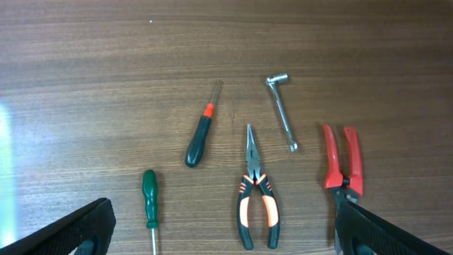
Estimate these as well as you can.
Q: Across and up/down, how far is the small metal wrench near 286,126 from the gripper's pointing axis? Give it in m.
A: Right: 0.092 m, down: 0.073 m
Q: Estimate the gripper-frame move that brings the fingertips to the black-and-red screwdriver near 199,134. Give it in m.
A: Left: 0.036 m, down: 0.073 m, forward: 0.217 m
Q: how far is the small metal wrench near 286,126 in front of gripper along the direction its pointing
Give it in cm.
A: Approximately 24.5 cm
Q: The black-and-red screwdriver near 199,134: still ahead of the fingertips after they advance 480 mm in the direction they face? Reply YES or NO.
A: NO
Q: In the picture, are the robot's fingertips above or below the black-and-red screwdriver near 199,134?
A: Below
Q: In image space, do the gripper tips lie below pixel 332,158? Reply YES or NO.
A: YES
